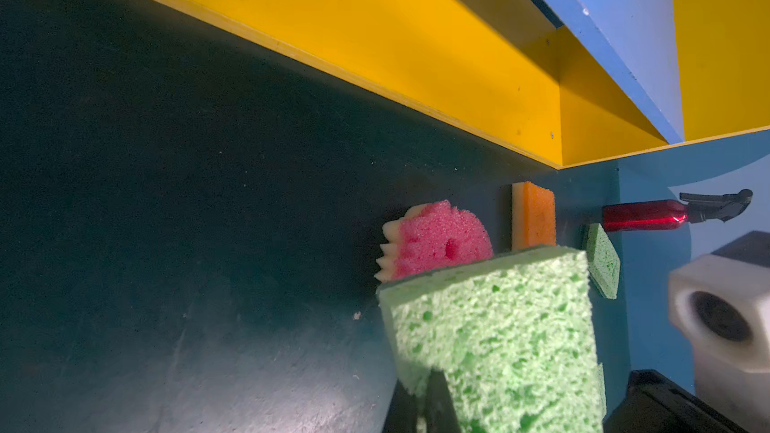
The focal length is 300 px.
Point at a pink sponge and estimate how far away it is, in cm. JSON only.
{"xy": [439, 236], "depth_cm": 21.9}
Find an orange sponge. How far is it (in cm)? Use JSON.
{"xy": [532, 199], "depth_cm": 34.7}
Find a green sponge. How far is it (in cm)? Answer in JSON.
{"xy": [493, 320], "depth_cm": 8.7}
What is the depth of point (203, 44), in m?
0.163
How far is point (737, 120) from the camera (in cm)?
30.7
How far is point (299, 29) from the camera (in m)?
0.187
